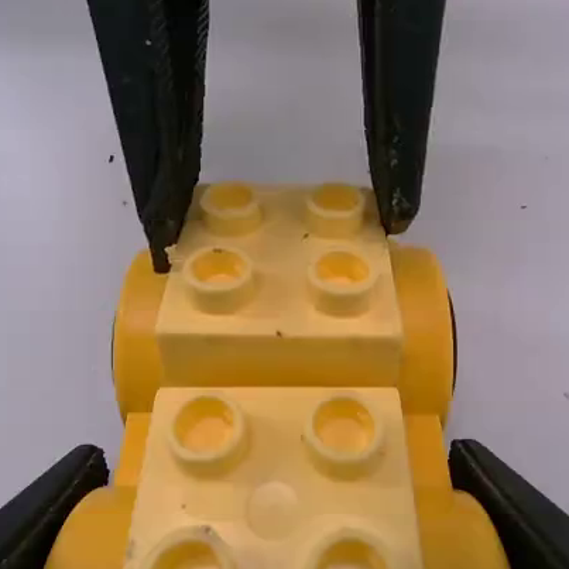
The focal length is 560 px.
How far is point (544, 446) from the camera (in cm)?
10.9
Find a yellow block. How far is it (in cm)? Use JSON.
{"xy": [276, 490], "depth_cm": 6.4}
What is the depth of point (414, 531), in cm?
6.1
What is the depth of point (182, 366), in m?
0.076
